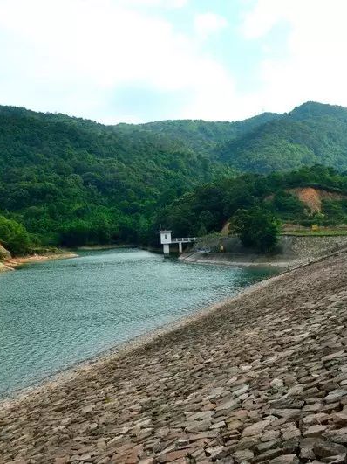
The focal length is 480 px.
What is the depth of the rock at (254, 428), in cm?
570.3
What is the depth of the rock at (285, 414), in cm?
582.0
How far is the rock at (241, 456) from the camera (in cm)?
513.1
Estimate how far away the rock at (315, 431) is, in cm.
494.5
